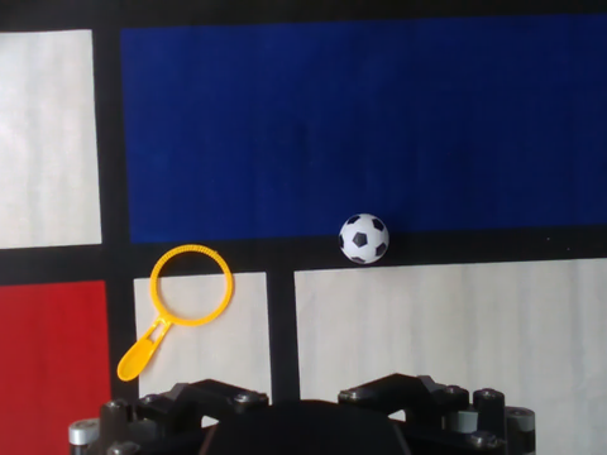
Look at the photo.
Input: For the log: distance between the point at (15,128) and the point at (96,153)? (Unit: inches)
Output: about 2.4 inches
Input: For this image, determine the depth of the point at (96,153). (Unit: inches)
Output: about 16.5 inches
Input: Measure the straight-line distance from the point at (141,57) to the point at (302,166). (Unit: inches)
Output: about 5.6 inches
